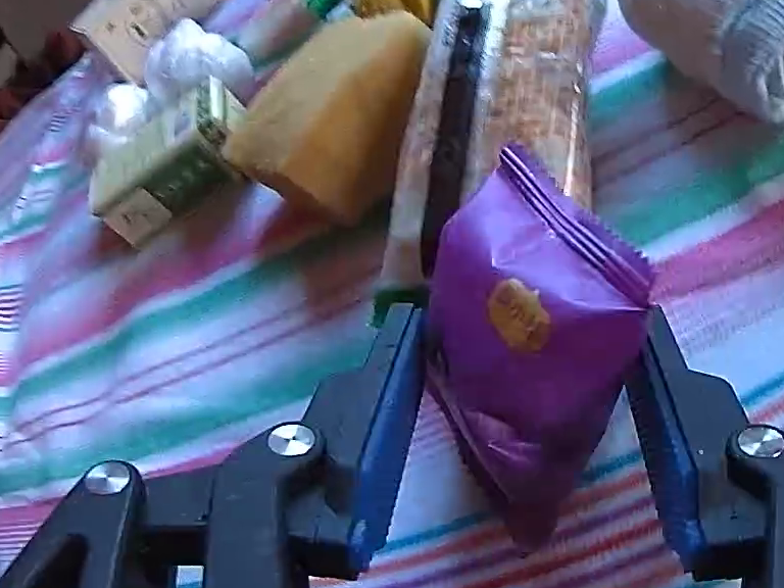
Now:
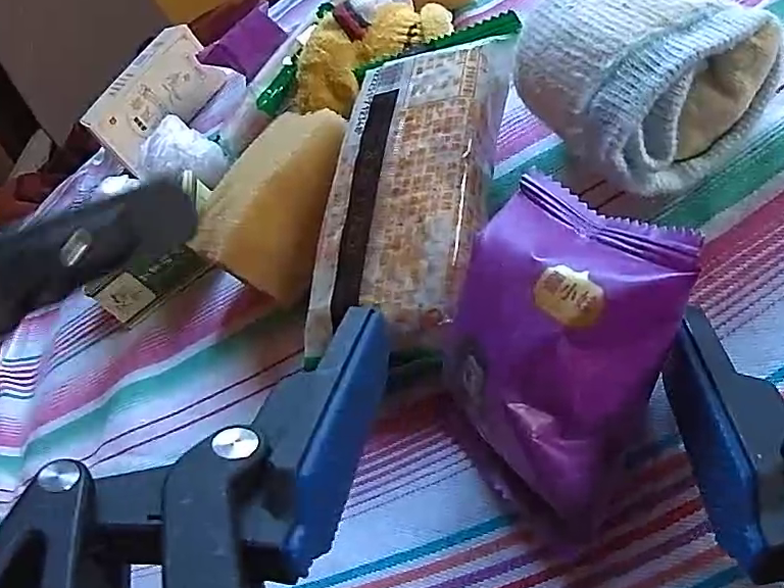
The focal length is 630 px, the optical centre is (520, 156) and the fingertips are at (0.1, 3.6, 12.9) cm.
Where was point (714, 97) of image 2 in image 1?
out of view
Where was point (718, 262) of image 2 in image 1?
out of view
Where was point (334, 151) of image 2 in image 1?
[415, 62]
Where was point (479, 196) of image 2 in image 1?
[586, 123]
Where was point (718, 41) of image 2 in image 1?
out of view
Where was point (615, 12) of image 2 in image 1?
out of view
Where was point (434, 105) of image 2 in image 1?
[537, 23]
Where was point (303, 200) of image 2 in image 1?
[376, 113]
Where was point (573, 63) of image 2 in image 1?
out of view
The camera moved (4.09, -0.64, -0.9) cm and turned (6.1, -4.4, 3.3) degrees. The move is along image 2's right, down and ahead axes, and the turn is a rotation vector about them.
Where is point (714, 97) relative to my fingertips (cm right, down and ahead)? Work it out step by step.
Match in image 1: out of view, so can't triangulate
Depth ≈ 14.1 cm
Right of the camera ≈ 4.5 cm
Down from the camera ≈ -1.4 cm
From the fingertips = (right, down, depth) - fingertips = (4.5, -1.4, 14.1) - (0.1, 3.6, 12.9) = (4.4, -5.0, 1.2) cm
Between the fingers? no
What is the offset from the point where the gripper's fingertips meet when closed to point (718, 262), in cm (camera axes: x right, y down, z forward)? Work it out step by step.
Match in image 1: out of view, so can't triangulate
Depth ≈ 13.6 cm
Right of the camera ≈ 4.5 cm
Down from the camera ≈ 2.4 cm
From the fingertips = (right, down, depth) - fingertips = (4.5, 2.4, 13.6) - (0.1, 3.6, 12.9) = (4.4, -1.2, 0.7) cm
Between the fingers? maybe
